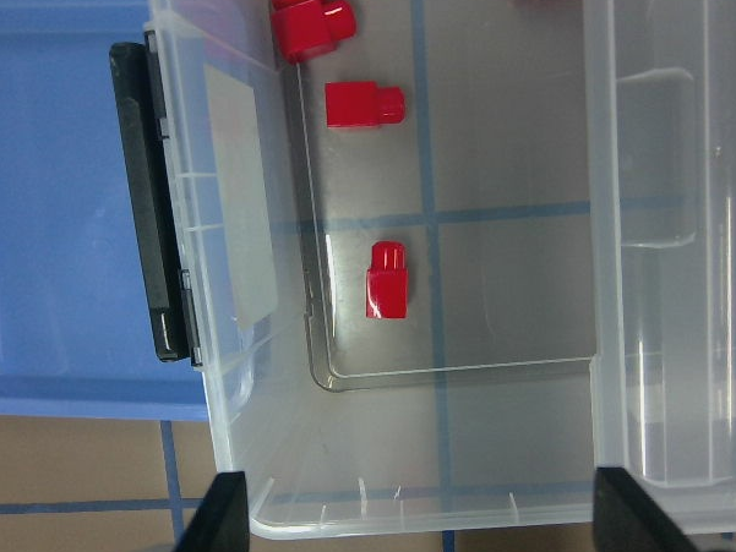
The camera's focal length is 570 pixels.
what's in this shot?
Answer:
A clear plastic bin with a few small red blocks in it, next to a blue tray or bin on a brown surface marked with blue lines.
What's the distance from my viewpoint to point (240, 15)? [cm] Round it.
Answer:
Approx. 37 centimetres
How far away from the viewer does point (254, 12) sit? [cm] Round it.
Answer:
Approx. 40 centimetres
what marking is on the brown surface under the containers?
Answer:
Blue grid lines
Estimate how far from the lens the red blocks at (388, 279) is. [cm] Round it.
Answer:
Approx. 43 centimetres
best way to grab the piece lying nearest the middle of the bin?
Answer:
Pinch its sides from above
